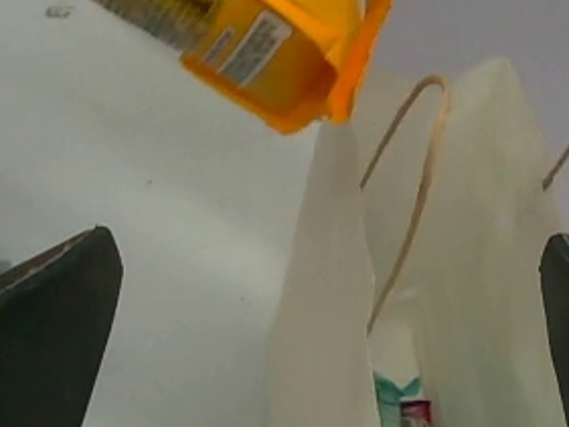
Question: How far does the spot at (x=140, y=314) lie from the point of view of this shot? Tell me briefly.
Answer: The scene depth at the spot at (x=140, y=314) is 0.680 meters.

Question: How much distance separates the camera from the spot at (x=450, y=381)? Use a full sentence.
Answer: The estimated depth of the spot at (x=450, y=381) from the camera is 0.588 meters.

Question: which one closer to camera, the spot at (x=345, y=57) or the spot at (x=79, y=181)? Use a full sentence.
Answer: The nearer to the camera, of the spot at (x=345, y=57) and the spot at (x=79, y=181), is the spot at (x=345, y=57).

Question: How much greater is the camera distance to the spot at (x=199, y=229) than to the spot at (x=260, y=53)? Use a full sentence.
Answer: The depth offset of the spot at (x=199, y=229) relative to the spot at (x=260, y=53) is 0.439 meters.

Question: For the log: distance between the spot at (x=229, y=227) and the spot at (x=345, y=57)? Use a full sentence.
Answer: Measured point to point, the spot at (x=229, y=227) and the spot at (x=345, y=57) are 0.458 meters apart.

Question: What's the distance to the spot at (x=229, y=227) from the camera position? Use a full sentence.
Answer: The range from the camera to the spot at (x=229, y=227) is 0.740 meters.

